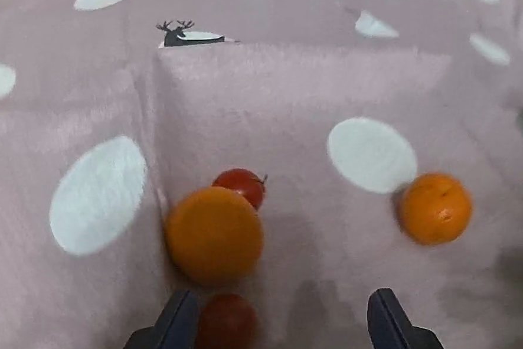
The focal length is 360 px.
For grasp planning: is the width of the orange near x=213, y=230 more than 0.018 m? yes
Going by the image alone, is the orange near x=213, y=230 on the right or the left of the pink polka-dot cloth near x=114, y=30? right
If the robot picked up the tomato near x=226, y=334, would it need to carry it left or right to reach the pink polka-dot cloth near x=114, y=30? left
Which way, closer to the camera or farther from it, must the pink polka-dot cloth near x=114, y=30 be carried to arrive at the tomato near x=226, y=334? closer
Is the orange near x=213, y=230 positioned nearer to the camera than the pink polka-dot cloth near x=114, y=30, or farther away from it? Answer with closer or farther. closer
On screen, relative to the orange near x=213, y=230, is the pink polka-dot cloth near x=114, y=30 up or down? up
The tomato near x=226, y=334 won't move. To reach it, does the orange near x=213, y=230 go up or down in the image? down
